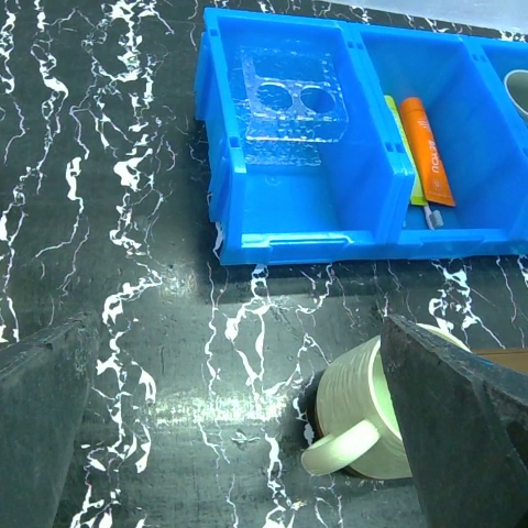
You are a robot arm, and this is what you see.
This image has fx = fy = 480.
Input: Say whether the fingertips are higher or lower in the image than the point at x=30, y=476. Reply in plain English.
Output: The fingertips are higher in the image.
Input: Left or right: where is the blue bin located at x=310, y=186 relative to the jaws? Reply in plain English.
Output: The blue bin? right.
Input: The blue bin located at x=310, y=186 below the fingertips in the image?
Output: No.
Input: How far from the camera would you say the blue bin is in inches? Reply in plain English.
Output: Somewhere near 20.6 inches.
